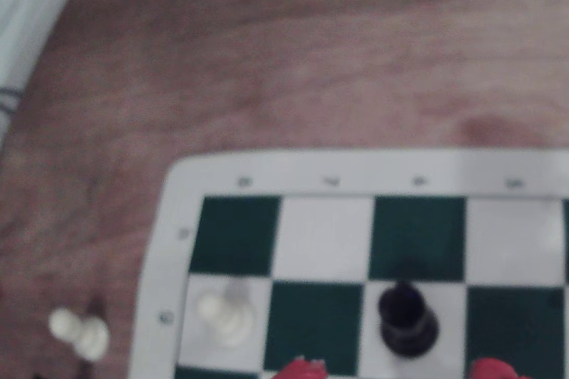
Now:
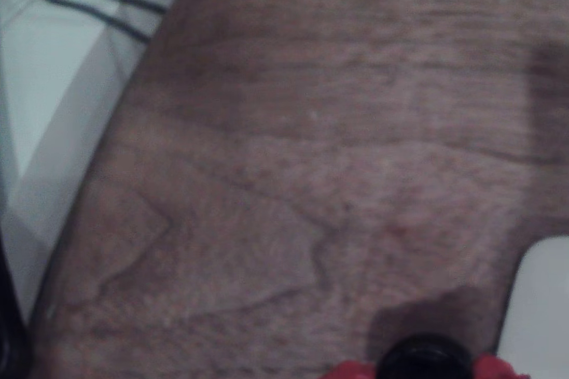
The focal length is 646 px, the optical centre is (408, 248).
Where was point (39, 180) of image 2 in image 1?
out of view
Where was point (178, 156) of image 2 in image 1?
[30, 165]
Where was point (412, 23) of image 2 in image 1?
[131, 77]
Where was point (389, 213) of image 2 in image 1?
[116, 167]
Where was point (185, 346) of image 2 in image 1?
[35, 248]
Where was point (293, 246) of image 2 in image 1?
[78, 191]
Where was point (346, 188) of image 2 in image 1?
[99, 161]
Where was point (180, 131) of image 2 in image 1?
[30, 153]
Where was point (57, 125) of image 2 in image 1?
out of view
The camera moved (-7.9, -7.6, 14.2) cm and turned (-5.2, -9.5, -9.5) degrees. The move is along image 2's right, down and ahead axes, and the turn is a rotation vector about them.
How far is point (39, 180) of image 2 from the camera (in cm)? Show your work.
Same point in image 1: out of view, so can't triangulate
Estimated depth ~ 19.8 cm
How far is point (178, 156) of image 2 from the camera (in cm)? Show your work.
Same point in image 1: (30, 165)
Lens distortion: too large to triangulate
Estimated depth ~ 16.7 cm
